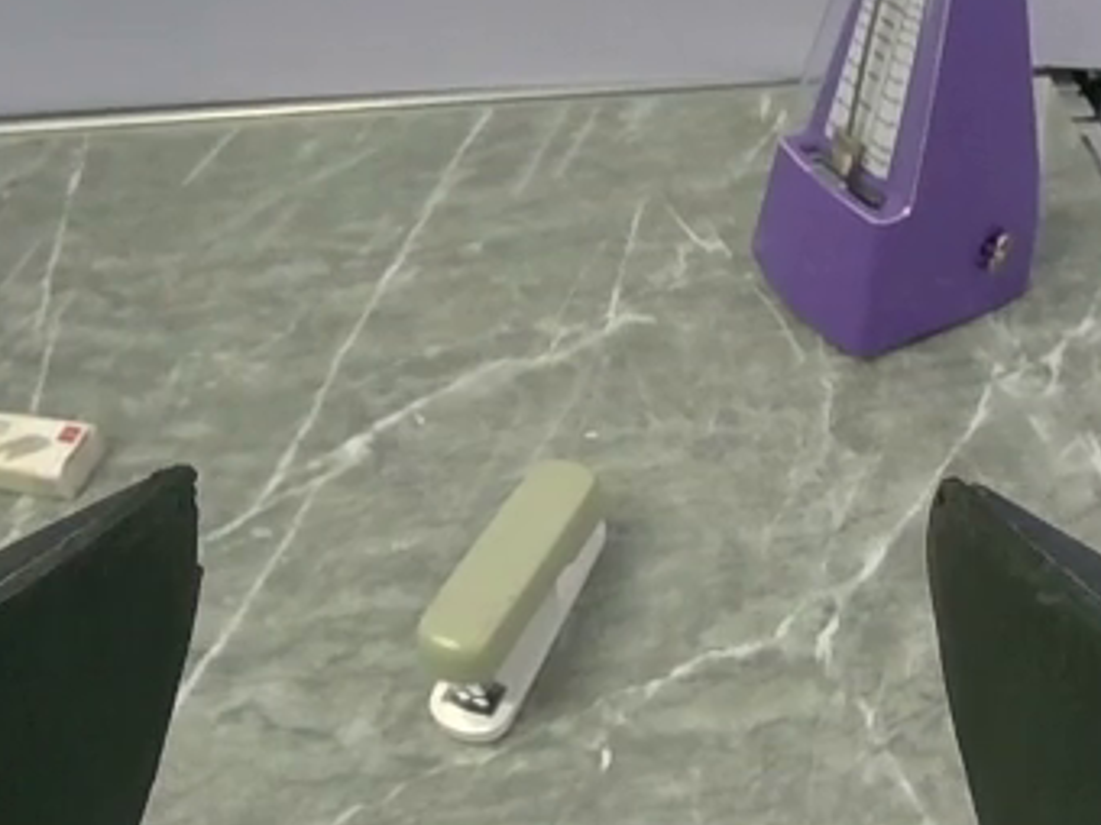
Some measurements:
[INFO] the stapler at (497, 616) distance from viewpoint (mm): 420
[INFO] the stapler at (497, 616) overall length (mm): 104
